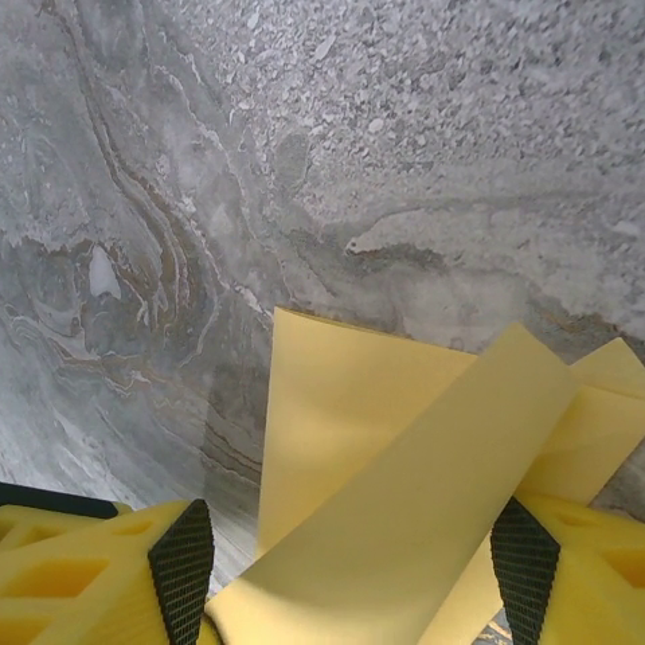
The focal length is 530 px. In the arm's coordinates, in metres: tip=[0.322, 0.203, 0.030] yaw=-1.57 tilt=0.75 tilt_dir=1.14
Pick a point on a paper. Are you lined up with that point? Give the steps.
Paper: pixel (402, 442)
Spot straight below the gripper: (354, 521)
Error right in the picture ≈ 0.009 m
Error up in the picture ≈ 0.016 m
Picture right, in the arm's axes = (cos(yaw), sin(yaw)) = (cos(-1.57), sin(-1.57)) = (0.001, -1.000)
Picture up, in the arm's axes = (-sin(yaw), cos(yaw)) = (1.000, 0.001)
Move = error right × picture right + error up × picture up = 0.009 × (0.001, -1.000) + 0.016 × (1.000, 0.001) = (0.016, -0.009) m
Goal = tip + move = (0.322, 0.203) + (0.016, -0.009) = (0.338, 0.194) m
Distance to move = √(0.016² + (-0.009)²) = 0.018 m
Lined up (within 0.02 m)? 0.018 < 0.02, so yes
